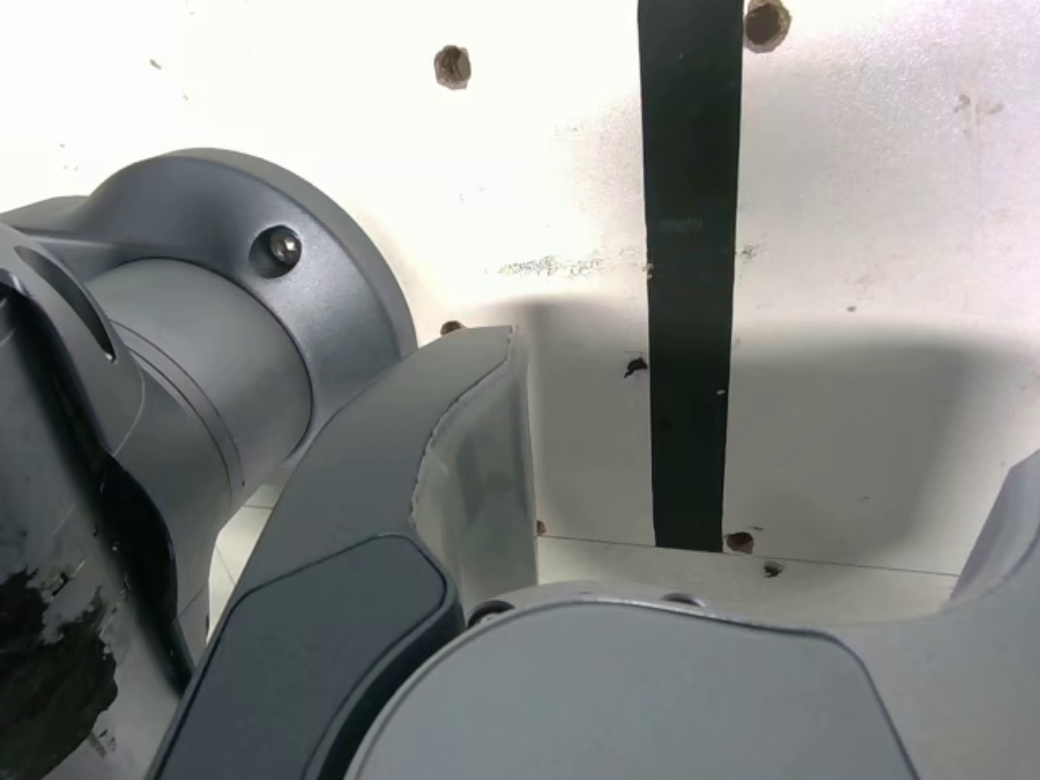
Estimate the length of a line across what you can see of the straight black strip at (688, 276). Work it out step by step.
True span ≈ 2.0 cm
Edge pixels: (647, 276), (733, 276)
Apparent span = 733 - 647 = 86 px
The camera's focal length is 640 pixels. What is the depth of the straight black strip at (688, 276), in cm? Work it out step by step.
Distance = focal length * true span / apparent span = 640 * 2.0 / 86 = 14.9 cm
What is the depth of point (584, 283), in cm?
15.9
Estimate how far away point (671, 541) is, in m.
0.196
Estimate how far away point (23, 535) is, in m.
0.095
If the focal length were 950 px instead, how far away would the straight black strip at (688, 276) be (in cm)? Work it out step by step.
Distance = focal length * true span / apparent span = 950 * 2.0 / 86 = 22.1 cm
